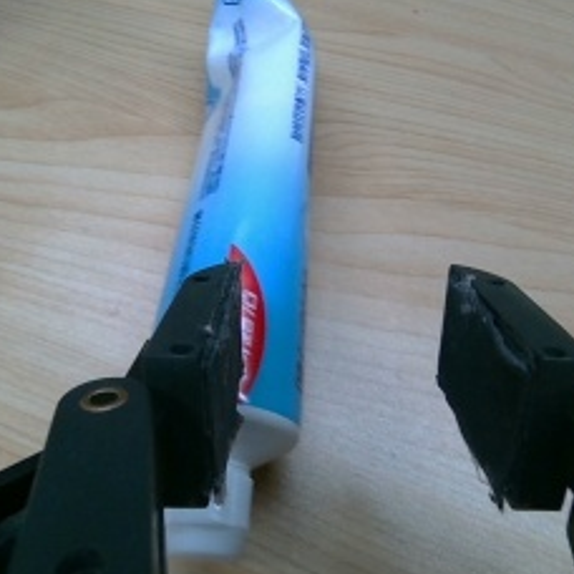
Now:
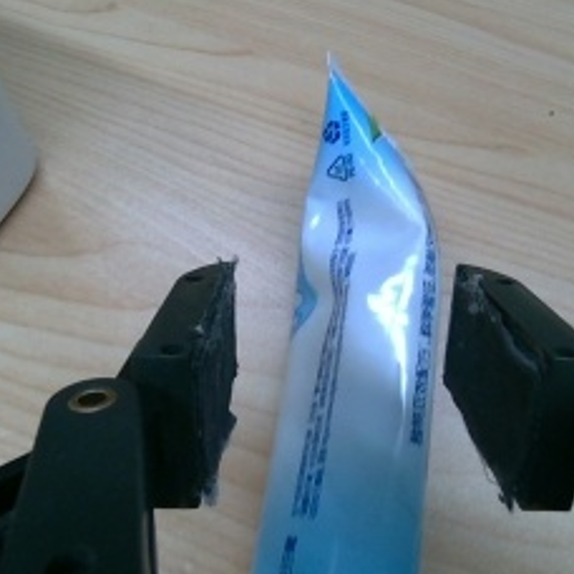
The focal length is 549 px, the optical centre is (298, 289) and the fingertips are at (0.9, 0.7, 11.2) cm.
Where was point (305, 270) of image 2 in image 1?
[211, 79]
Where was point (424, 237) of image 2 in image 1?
[299, 25]
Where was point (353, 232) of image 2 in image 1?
[247, 41]
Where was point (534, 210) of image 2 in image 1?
[404, 69]
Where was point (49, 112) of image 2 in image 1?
out of view
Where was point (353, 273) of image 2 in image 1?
[245, 55]
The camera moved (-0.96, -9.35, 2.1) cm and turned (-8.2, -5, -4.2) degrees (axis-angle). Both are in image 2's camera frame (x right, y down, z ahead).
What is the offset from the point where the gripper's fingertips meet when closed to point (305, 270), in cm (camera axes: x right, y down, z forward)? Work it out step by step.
Same point in image 1: (211, 79)
Lens distortion: small
Corrected for the turn = (211, 79) rotated by (8.2, 5, 4.2) degrees = (275, -19)
Disparity in y = -19 - 270 = -289 px
Pixels from centre = -19 - 289 = -308 px
Depth = (focal length · move down - pixels from centre · move ahead) / disparity = (549 · (-9.35) - (-308) · 2.1) / (-289) = (-5133.15 - (-646.8)) / (-289) = -4486.35 / (-289) = 15.5 cm
Right of the camera = (x - centre x) · depth / focal length = (305 - 298) · 15.5 / 549 = 0.2 cm
Down from the camera = (y - centre y) · depth / focal length = (270 - 289) · 15.5 / 549 = -0.5 cm
Offset = (right, down, depth) - fingertips = (0.2, -0.5, 15.5) - (0.9, 0.7, 11.2) = (-0.7, -1.2, 4.3) cm
Would closing now pinch that exact spot? no
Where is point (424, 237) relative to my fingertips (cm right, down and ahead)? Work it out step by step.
Same point in image 1: (299, 25)
Lens distortion: small
Corrected for the turn = (299, 25) rotated by (8.2, 5, 4.2) degrees = (373, -79)
Disparity in y = -79 - 237 = -316 px
Pixels from centre = -79 - 289 = -368 px
Depth = (focal length · move down - pixels from centre · move ahead) / disparity = (549 · (-9.35) - (-368) · 2.1) / (-316) = (-5133.15 - (-772.8)) / (-316) = -4360.35 / (-316) = 13.8 cm
Right of the camera = (x - centre x) · depth / focal length = (424 - 298) · 13.8 / 549 = 3.2 cm
Down from the camera = (y - centre y) · depth / focal length = (237 - 289) · 13.8 / 549 = -1.3 cm
Offset = (right, down, depth) - fingertips = (3.2, -1.3, 13.8) - (0.9, 0.7, 11.2) = (2.3, -2.0, 2.6) cm
Would closing now pinch that exact spot? no
